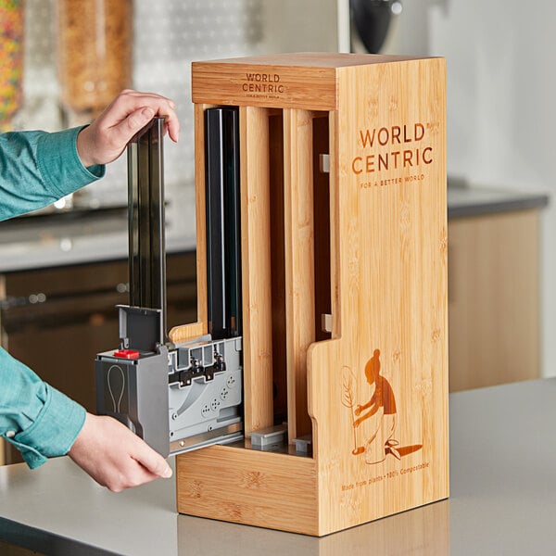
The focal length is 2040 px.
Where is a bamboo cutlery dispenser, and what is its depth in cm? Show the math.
Position in the image: (325, 290)
Opposite edges: (322, 535), (329, 56)
Apparent span = sqrt((329 - 322)**2 + (535 - 56)**2) = 479 px
Physical span ~ 65.0 cm
Distance from the camera = focal length * physical span / apparent span = 2040 * 65.0 / 479 = 276.8 cm
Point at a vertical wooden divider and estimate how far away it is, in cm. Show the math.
Position in the image: (297, 261)
Opposite edges: (295, 108), (300, 434)
Apparent span = sqrt((300 - 295)**2 + (434 - 108)**2) = 326 px
Physical span ~ 43.8 cm
Distance from the camera = focal length * physical span / apparent span = 2040 * 43.8 / 326 = 274.1 cm
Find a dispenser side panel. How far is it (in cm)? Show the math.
Position in the image: (385, 299)
Opposite edges: (374, 518), (400, 62)
Apparent span = sqrt((400 - 374)**2 + (518 - 62)**2) = 457 px
Physical span ~ 62.2 cm
Distance from the camera = focal length * physical span / apparent span = 2040 * 62.2 / 457 = 277.7 cm
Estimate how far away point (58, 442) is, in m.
2.590
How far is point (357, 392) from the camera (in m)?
2.750
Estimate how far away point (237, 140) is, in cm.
278.4
